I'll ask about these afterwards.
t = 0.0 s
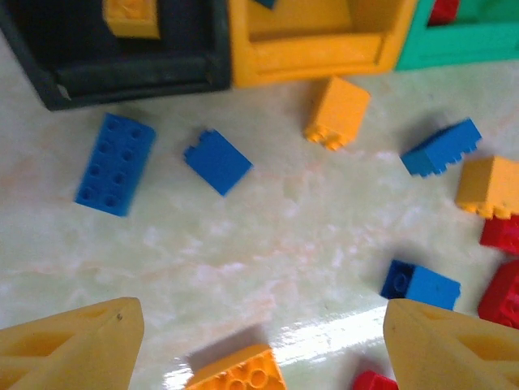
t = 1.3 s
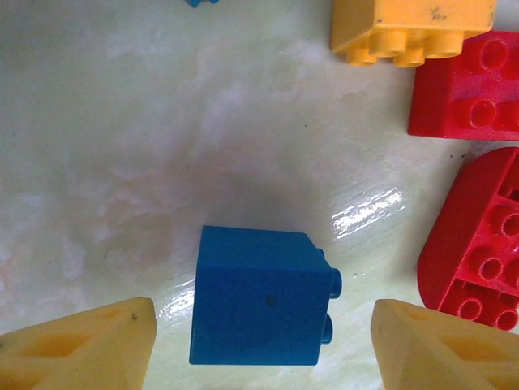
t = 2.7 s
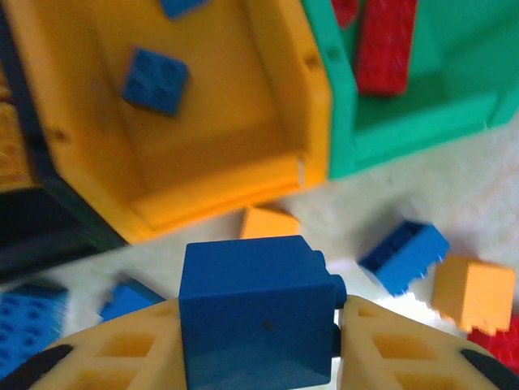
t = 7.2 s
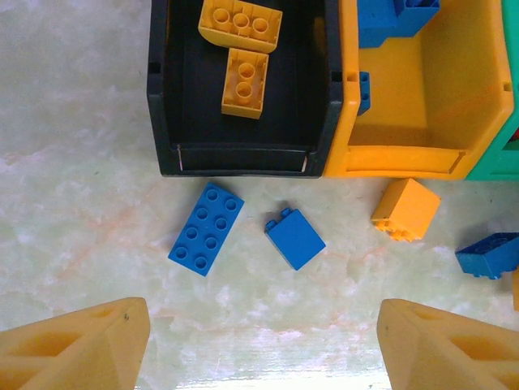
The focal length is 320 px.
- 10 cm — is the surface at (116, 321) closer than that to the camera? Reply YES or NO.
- YES
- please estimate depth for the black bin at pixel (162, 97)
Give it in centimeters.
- 18.9 cm
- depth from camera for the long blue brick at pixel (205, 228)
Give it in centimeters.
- 23.9 cm
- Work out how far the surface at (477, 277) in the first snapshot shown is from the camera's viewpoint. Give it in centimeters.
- 26.9 cm
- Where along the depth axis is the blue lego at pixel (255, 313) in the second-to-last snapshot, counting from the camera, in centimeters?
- 7.9 cm
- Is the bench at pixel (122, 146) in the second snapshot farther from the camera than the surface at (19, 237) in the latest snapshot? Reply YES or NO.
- NO
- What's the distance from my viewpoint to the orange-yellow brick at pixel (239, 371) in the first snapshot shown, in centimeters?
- 21.9 cm
